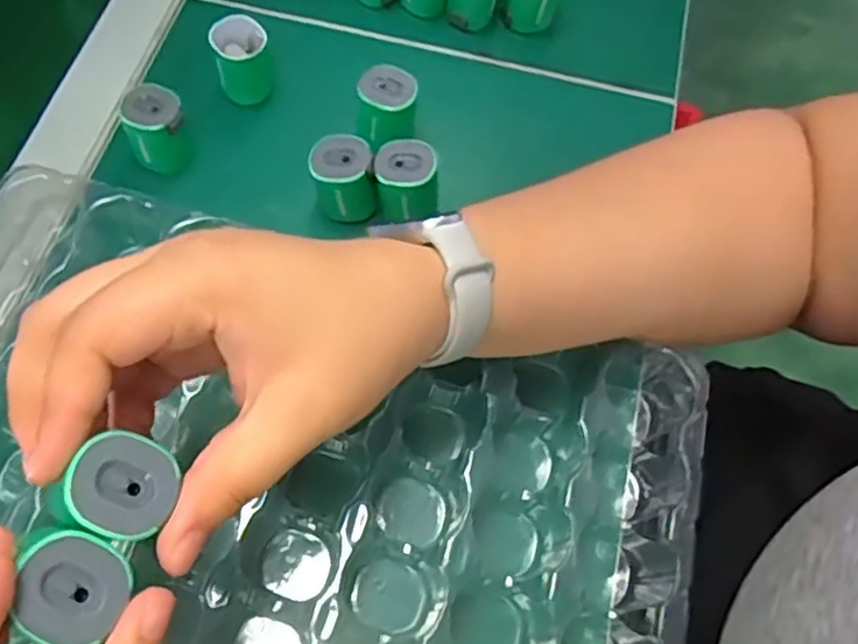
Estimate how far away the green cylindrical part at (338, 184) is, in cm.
35.7
